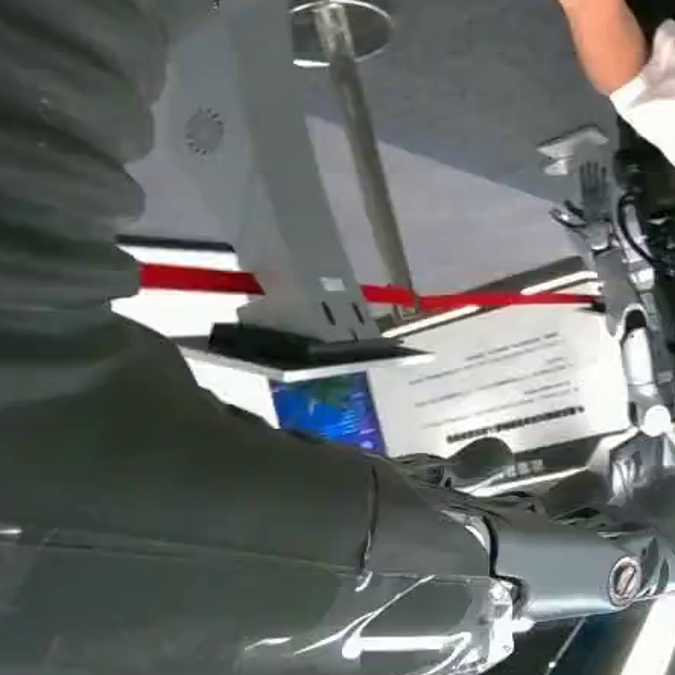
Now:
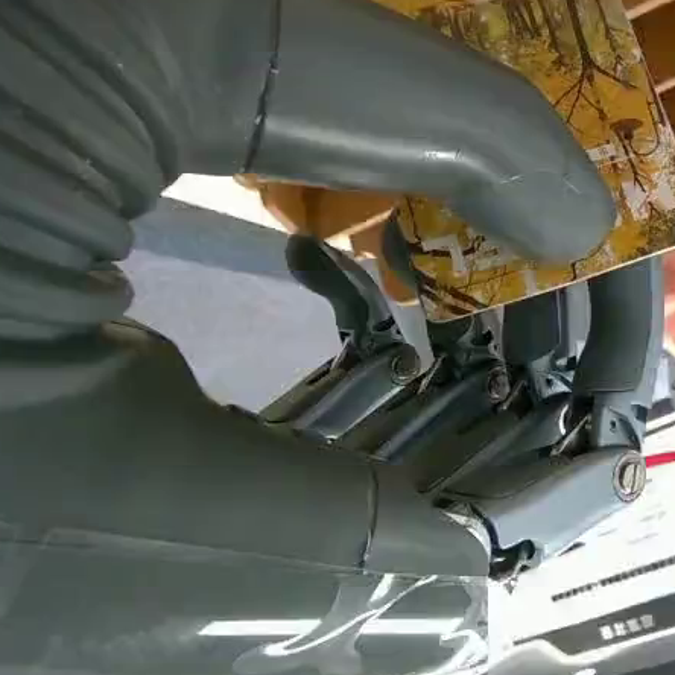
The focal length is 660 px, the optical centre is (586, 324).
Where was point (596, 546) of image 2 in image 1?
[494, 394]
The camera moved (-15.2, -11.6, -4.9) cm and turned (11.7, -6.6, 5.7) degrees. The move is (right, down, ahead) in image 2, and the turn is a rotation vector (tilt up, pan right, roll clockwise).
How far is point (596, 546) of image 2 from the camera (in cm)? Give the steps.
In image 1: (494, 394)
Lens distortion: small
Corrected for the turn = (494, 394) rotated by (-11.7, 6.6, -5.7) degrees = (583, 539)
Disparity in x = 583 - 596 = -13 px
Pixels from centre = 583 - 586 = -3 px
Depth = (focal length * move right - pixels from centre * move ahead) / disparity = (660 * (-15.2) - (-3) * (-4.9)) / (-13) = (-10032 - 14.7) / (-13) = -10046.7 / (-13) = 772.8 cm
